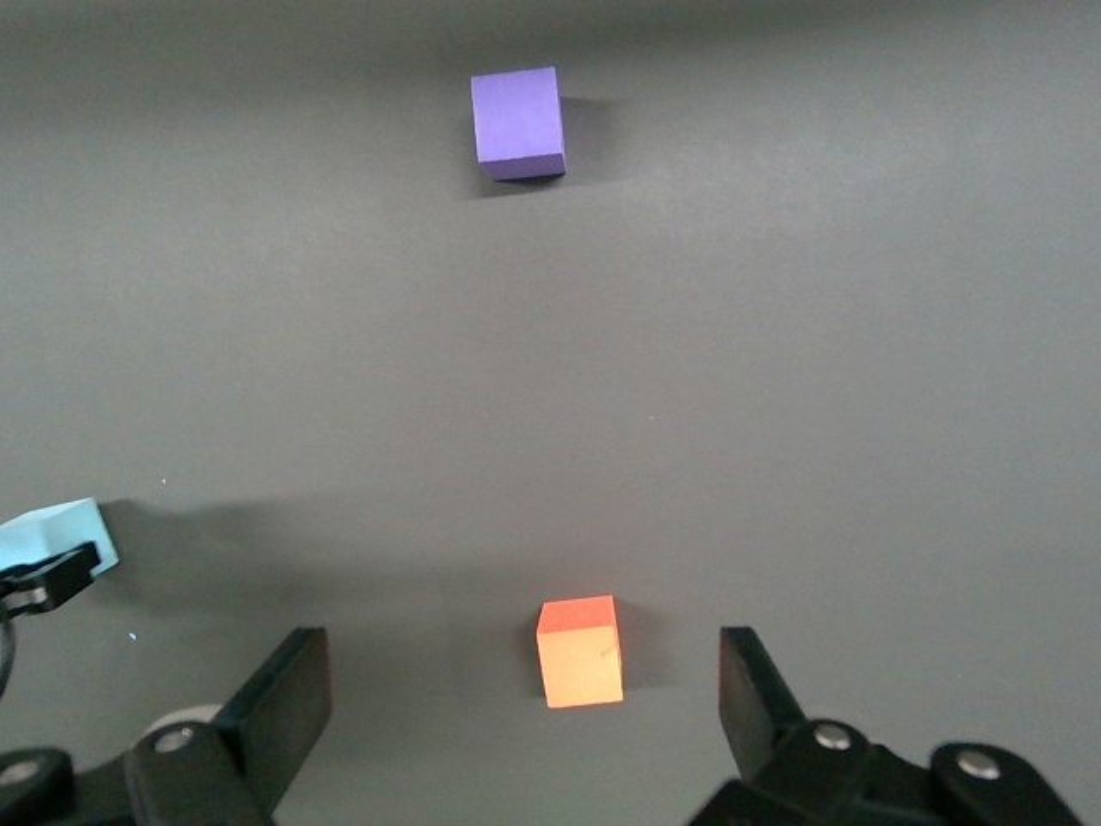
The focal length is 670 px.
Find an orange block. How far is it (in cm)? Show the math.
Position in the image: (580, 649)
Edge pixels: (574, 600), (585, 706)
Size in pixels = √((585 - 574)² + (706 - 600)²) = 107 px
Physical size ≈ 8.3 cm
Depth = focal length × physical size / size in pixels = 670 × 8.3 / 107 = 52.0 cm
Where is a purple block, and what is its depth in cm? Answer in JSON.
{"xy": [520, 121], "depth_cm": 47.0}
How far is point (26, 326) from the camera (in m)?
0.577
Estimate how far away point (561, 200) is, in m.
0.531
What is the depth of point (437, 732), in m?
0.599
